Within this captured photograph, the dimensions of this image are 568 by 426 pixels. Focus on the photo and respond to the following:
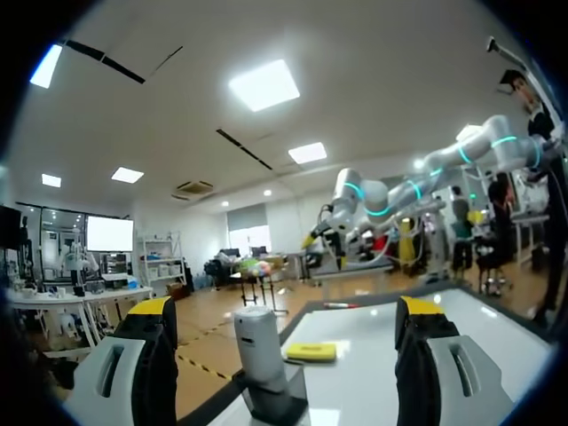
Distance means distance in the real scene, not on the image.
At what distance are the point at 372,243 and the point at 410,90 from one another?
334.4 centimetres

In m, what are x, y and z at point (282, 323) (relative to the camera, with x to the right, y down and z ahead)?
(-0.076, 1.373, 2.220)

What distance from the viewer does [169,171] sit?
2.942 meters

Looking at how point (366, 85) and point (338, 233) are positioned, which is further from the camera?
point (366, 85)

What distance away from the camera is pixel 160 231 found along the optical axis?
4.081 meters

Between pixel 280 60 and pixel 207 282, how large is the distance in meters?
5.477

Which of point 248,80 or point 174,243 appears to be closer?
point 248,80

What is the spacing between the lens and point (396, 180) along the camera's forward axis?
471.2 cm

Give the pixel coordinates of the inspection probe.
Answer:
(258,345)

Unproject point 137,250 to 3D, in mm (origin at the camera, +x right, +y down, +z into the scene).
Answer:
(-3625, 744, 3387)

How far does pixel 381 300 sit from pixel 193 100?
234.2cm

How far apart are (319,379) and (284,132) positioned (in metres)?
2.839

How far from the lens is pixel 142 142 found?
1889 millimetres

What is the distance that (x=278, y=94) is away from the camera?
171.4cm

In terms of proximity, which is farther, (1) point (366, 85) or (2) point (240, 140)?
(2) point (240, 140)

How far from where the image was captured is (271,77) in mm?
1451

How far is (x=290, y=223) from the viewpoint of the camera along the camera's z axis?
538.9 cm

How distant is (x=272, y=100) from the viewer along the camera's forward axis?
1795 millimetres
